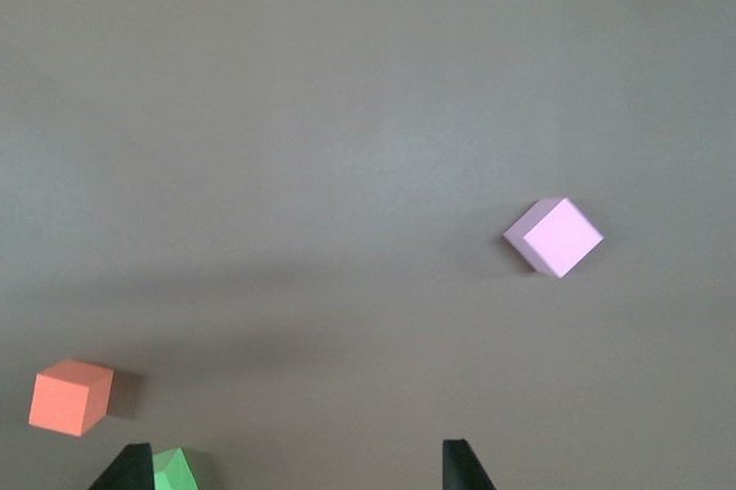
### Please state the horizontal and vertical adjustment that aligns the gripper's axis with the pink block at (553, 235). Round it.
Right 0.24 m, then up 0.05 m

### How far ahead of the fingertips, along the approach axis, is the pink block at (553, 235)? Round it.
0.35 m

